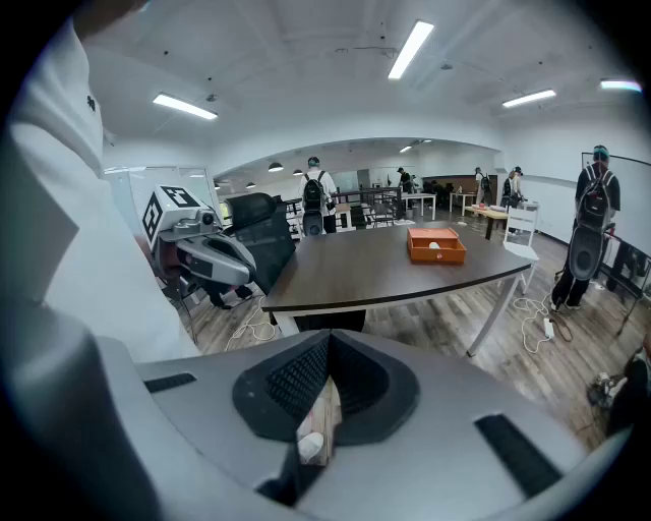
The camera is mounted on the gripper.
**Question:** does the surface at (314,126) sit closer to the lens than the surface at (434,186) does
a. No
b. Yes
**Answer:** b

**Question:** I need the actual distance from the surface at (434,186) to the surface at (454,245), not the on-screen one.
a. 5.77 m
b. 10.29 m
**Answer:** a

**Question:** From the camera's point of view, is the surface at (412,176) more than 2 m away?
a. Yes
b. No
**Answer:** a

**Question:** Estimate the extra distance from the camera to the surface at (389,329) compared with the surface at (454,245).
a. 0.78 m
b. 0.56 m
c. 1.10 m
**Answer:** b

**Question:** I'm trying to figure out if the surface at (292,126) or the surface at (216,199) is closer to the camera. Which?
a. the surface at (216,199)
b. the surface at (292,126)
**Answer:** b

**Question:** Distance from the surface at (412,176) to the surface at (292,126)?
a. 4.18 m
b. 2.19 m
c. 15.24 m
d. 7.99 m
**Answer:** a

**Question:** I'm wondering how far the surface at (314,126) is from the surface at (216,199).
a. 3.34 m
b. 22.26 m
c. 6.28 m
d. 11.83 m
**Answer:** a

